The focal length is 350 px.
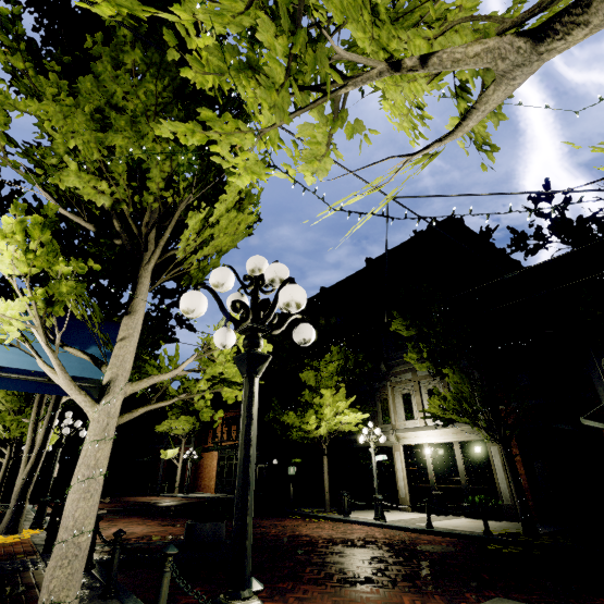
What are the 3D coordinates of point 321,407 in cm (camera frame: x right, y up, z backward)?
(90, -498, -1692)

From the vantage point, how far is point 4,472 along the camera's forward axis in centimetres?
1835

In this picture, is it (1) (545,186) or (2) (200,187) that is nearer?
(2) (200,187)

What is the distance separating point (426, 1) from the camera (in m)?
2.56

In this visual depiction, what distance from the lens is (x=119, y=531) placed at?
5642 millimetres

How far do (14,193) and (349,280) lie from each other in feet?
62.9

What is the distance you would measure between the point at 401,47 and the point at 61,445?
1567 cm

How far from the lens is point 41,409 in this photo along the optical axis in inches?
489

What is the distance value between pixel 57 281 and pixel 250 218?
11.8 ft

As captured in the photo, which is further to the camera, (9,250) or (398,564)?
(398,564)

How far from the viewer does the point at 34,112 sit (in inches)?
163

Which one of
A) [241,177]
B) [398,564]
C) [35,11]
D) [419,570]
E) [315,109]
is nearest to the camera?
[315,109]

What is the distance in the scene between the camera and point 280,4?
1230 mm

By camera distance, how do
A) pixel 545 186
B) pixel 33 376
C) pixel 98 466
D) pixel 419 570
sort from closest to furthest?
pixel 98 466 < pixel 33 376 < pixel 419 570 < pixel 545 186

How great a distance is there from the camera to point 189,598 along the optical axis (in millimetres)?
5842

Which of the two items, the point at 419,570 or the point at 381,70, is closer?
the point at 381,70

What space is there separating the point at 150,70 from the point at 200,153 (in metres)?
1.15

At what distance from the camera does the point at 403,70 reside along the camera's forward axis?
1.46 metres

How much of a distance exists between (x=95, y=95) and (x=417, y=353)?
1266 centimetres

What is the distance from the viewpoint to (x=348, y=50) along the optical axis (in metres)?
2.96

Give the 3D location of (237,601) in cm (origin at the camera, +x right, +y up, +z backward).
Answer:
(-44, -202, -245)

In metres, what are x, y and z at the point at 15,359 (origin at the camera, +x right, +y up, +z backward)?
(-4.13, -0.82, -4.94)

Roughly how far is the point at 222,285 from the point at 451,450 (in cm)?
1705
